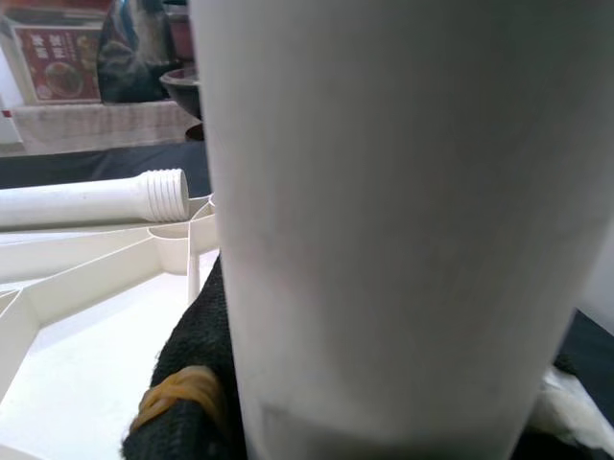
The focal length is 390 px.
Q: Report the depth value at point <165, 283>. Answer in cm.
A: Its depth is about 29.8 cm.
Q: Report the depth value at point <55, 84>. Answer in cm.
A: Its depth is about 101.7 cm.
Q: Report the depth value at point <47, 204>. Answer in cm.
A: Its depth is about 32.1 cm.
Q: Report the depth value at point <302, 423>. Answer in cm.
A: Its depth is about 6.7 cm.
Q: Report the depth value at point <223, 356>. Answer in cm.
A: Its depth is about 7.1 cm.
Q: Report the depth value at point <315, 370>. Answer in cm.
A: Its depth is about 6.2 cm.
